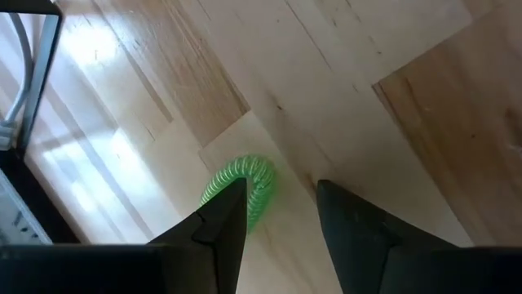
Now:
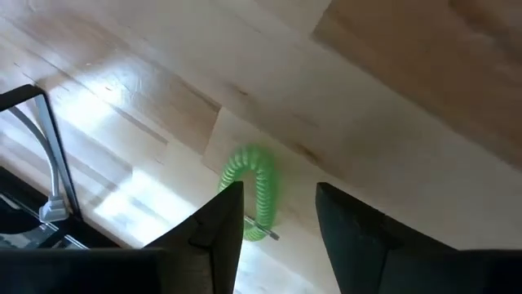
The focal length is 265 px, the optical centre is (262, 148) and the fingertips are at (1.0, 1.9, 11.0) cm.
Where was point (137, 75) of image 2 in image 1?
[177, 44]
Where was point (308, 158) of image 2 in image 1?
[310, 191]
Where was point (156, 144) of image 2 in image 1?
[158, 115]
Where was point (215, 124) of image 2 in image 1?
[234, 123]
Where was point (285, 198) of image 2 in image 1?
[267, 221]
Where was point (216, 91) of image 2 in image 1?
[253, 94]
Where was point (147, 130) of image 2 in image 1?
[155, 98]
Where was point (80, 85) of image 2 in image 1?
[108, 25]
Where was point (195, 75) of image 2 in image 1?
[239, 69]
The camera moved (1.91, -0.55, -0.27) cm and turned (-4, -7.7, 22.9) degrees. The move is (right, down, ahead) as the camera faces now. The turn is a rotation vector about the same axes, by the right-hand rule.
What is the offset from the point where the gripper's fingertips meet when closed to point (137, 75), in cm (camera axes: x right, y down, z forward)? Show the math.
In image 1: (177, 44)
Lens distortion: small
With the camera's turn undone = (177, 44) rotated by (4, 7.7, -22.9) degrees = (176, 62)
Parallax in x = 176 − 137 = 39 px
Pixels from centre = 176 − 262 = -86 px
Depth = (focal length × move right − pixels from centre × move ahead) ÷ parallax = (265 × 1.91 − (-86) × (-0.27)) ÷ 39 = (506.15 − 23.22) ÷ 39 = 482.93 ÷ 39 = 12.4 cm
Right of the camera = (x − centre x) × depth ÷ focal length = (137 − 262) × 12.4 ÷ 265 = -5.8 cm
Down from the camera = (y − centre y) × depth ÷ focal length = (75 − 148) × 12.4 ÷ 265 = -3.4 cm
Offset = (right, down, depth) − fingertips = (-5.8, -3.4, 12.4) − (1.0, 1.9, 11.0) = (-6.8, -5.3, 1.4) cm
Between the fingers? no
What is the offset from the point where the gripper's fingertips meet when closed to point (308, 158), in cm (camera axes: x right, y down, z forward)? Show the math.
In image 1: (310, 191)
Lens distortion: small
With the camera's turn undone = (310, 191) rotated by (4, 7.7, -22.9) degrees = (356, 144)
Parallax in x = 356 − 308 = 48 px
Pixels from centre = 356 − 262 = 94 px
Depth = (focal length × move right − pixels from centre × move ahead) ÷ parallax = (265 × 1.91 − 94 × (-0.27)) ÷ 48 = (506.15 − (-25.38)) ÷ 48 = 531.53 ÷ 48 = 11.1 cm
Right of the camera = (x − centre x) × depth ÷ focal length = (308 − 262) × 11.1 ÷ 265 = 1.9 cm
Down from the camera = (y − centre y) × depth ÷ focal length = (158 − 148) × 11.1 ÷ 265 = 0.4 cm
Offset = (right, down, depth) − fingertips = (1.9, 0.4, 11.1) − (1.0, 1.9, 11.0) = (0.9, -1.5, 0.1) cm
Between the fingers? maybe
